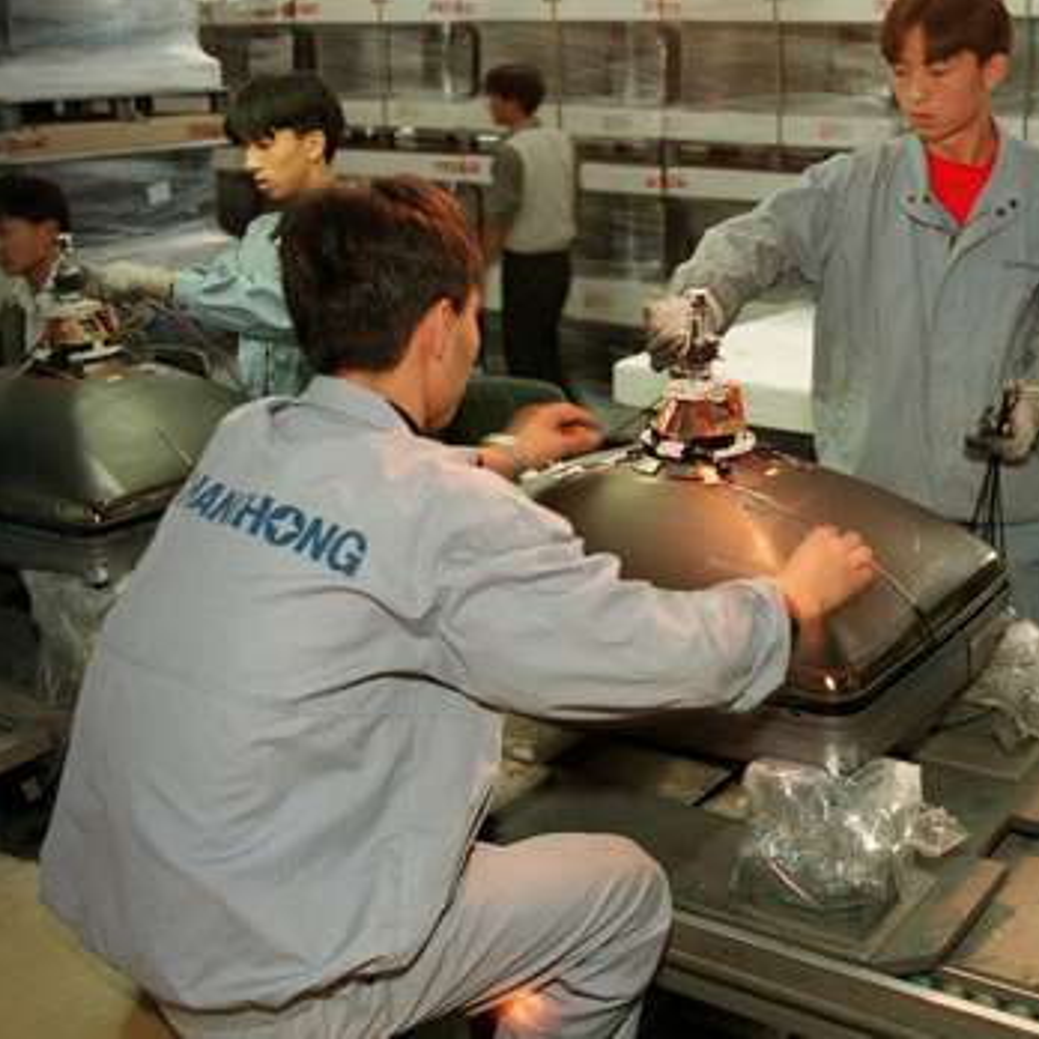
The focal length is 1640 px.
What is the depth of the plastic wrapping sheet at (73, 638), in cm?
277.3
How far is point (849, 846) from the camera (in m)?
1.943
